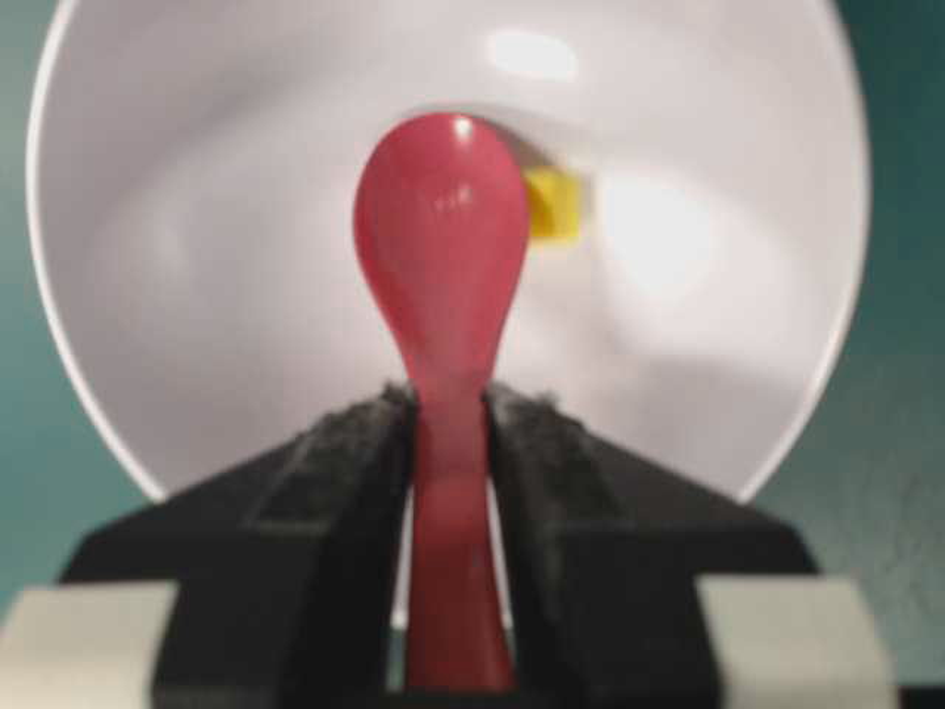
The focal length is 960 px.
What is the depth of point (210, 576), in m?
0.076
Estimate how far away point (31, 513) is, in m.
0.290
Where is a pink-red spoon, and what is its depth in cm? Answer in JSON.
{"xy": [445, 251], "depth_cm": 17.9}
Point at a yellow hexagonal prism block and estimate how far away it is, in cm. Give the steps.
Pixel: (557, 204)
Opposite edges: (550, 165), (560, 244)
Size in the image = √((560 - 550)² + (244 - 165)²) = 80 px
Physical size ≈ 1.9 cm
Depth = focal length × physical size / size in the image = 960 × 1.9 / 80 = 22.8 cm
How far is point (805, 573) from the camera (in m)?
0.078
